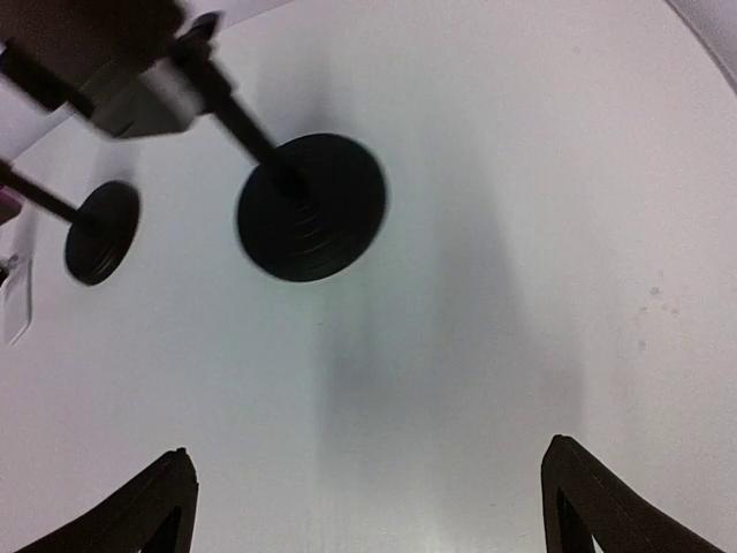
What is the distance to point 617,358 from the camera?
18.5 cm

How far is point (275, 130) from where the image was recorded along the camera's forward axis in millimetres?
315

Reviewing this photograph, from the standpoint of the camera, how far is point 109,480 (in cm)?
25.3

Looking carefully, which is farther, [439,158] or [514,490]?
[439,158]

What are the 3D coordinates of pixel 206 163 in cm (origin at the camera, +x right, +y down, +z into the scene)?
(-13.9, -10.3, 32.9)

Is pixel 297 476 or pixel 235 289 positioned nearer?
pixel 297 476

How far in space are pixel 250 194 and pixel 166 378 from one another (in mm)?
153

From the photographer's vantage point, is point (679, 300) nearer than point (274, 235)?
Yes

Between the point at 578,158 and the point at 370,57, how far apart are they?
0.199 meters

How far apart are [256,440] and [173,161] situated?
27.2cm

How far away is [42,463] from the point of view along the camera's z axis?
28.3cm

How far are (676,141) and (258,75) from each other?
374 mm

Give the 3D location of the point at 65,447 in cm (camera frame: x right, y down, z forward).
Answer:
(-28.0, 16.1, 27.9)

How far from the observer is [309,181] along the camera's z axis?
0.261 m

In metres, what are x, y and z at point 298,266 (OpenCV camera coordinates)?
(-0.040, -0.007, 0.253)

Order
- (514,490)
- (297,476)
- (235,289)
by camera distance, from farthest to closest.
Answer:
(235,289), (297,476), (514,490)

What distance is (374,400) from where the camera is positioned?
21.9cm

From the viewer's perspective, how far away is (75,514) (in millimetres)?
253

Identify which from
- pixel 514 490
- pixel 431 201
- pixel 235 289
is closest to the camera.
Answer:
pixel 514 490

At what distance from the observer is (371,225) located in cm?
24.7

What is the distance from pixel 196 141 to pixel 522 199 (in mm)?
296

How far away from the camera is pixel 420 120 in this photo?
274 millimetres
